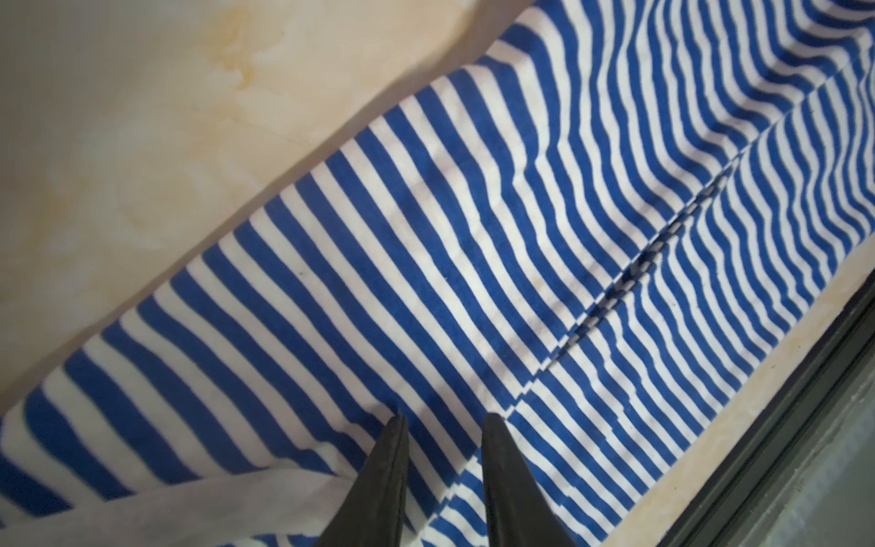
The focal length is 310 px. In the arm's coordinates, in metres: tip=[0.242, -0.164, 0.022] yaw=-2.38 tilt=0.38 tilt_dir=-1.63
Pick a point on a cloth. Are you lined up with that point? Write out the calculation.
Cloth: at (557, 251)
Going straight down, the gripper lands at: (432, 421)
Offset right in the picture ~ 0.045 m
Offset up in the picture ~ 0.051 m
Picture right, in the arm's axes = (cos(yaw), sin(yaw)) = (cos(-2.38), sin(-2.38)) = (-0.724, -0.690)
Picture up, in the arm's axes = (-sin(yaw), cos(yaw)) = (0.690, -0.724)
Move = offset right * picture right + offset up * picture up = 0.045 * (-0.724, -0.690) + 0.051 * (0.690, -0.724) = (0.003, -0.068) m
Goal = tip + move = (0.242, -0.164) + (0.003, -0.068) = (0.245, -0.232) m
Length of the move = sqrt(0.003**2 + (-0.068)**2) = 0.068 m
Lined up (within 0.02 m)? 0.068 >= 0.02, so no
